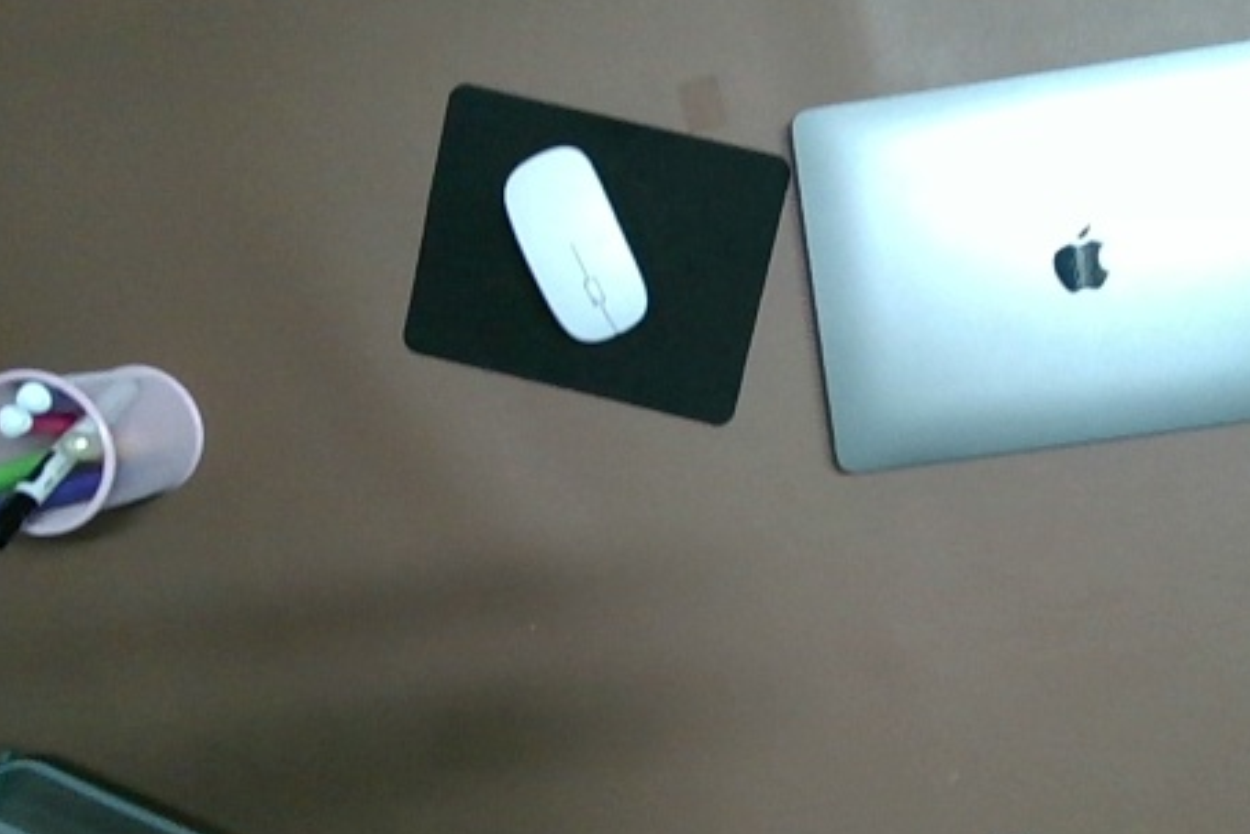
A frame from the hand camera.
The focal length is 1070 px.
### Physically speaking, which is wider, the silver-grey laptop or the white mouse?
The silver-grey laptop

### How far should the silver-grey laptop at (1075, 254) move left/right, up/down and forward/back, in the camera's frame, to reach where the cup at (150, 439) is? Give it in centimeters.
Left by 54 cm, down by 11 cm, forward by 1 cm

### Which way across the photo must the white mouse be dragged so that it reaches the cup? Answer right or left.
Left

